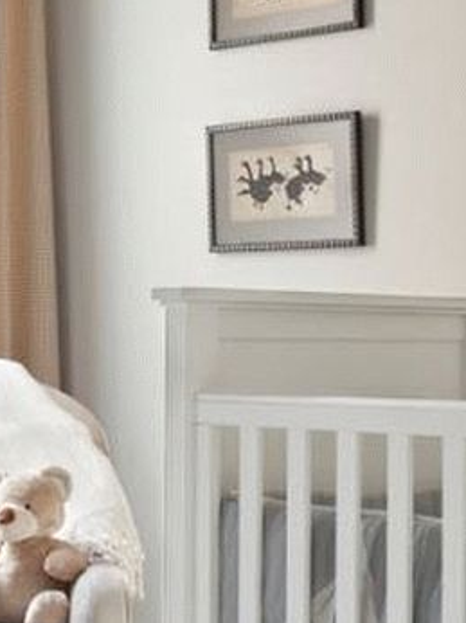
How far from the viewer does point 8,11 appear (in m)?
3.96

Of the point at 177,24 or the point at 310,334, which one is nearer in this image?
the point at 310,334

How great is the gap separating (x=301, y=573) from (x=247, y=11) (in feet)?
5.24

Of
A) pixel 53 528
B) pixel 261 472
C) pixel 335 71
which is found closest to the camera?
pixel 261 472

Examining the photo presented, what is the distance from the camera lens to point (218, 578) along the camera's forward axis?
246 cm

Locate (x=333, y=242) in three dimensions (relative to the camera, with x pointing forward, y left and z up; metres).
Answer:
(3.45, -0.19, 0.13)

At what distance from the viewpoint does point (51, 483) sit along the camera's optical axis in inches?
114

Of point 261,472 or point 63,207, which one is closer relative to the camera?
point 261,472

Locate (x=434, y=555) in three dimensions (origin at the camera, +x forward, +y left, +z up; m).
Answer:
(2.24, -0.25, -0.30)

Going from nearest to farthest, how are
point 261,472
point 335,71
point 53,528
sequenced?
1. point 261,472
2. point 53,528
3. point 335,71

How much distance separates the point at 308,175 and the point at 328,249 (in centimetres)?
15

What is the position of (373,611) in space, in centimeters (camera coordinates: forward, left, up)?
(229, -18, -38)

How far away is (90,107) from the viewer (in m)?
3.97

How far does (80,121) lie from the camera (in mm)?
3989

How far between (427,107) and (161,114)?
693mm

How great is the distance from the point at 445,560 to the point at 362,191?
4.43 ft

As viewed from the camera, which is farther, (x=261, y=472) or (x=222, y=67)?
(x=222, y=67)

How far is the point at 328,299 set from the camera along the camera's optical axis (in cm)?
266

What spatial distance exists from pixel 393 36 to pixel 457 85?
18cm

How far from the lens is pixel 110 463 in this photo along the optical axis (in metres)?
3.54

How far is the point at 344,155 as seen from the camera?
3.43 meters

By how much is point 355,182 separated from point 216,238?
14.9 inches

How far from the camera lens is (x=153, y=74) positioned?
12.5ft
